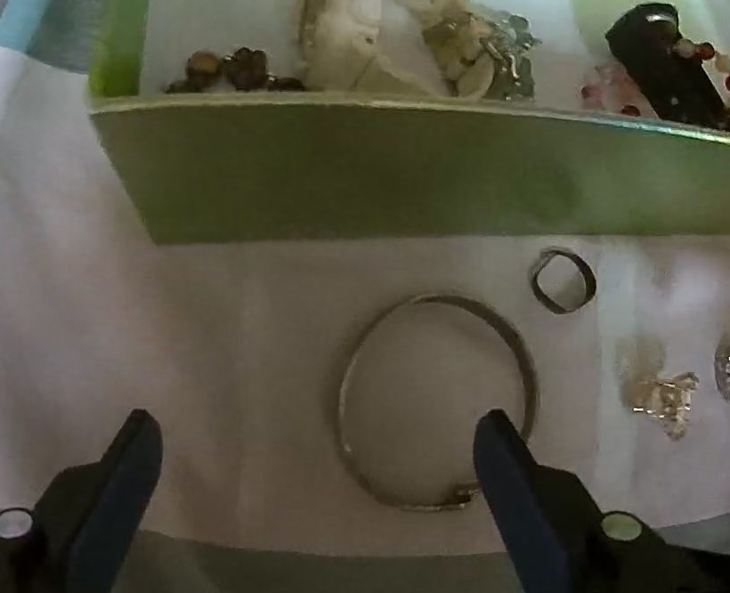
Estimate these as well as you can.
What's the as-the-crow-flies distance from the surface at (666,434) to the surface at (555,373)?
Approximately 5.2 centimeters

distance camera the surface at (178,77)
Approximately 15.1 centimeters

Camera distance of the surface at (681,349)?
Approximately 17.1 centimeters

